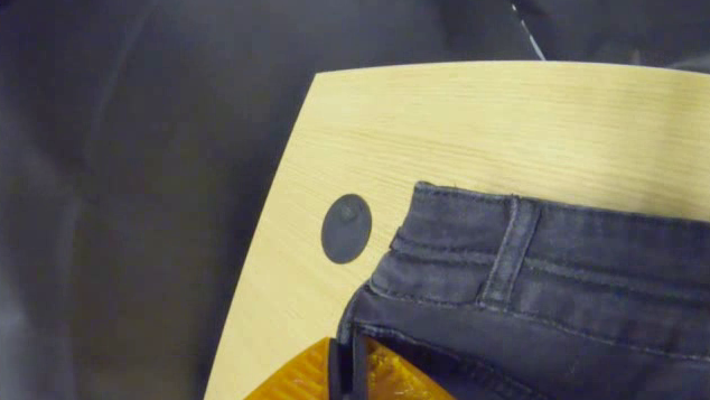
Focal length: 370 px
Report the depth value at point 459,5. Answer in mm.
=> 459 millimeters
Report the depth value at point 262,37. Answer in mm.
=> 349 millimeters
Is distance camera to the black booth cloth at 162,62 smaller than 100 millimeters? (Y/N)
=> N
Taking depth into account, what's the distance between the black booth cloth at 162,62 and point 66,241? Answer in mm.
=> 224 millimeters
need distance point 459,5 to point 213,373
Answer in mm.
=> 702 millimeters
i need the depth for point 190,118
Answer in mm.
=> 333 millimeters
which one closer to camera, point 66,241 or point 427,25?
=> Point 66,241
